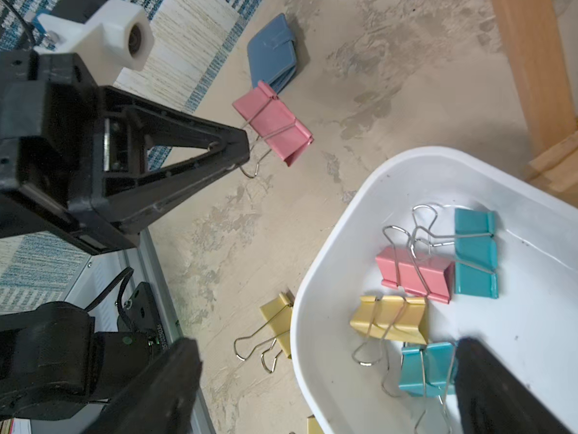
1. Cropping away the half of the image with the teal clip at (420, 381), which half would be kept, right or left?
left
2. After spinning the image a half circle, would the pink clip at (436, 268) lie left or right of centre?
left
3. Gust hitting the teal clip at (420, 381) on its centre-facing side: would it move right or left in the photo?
right
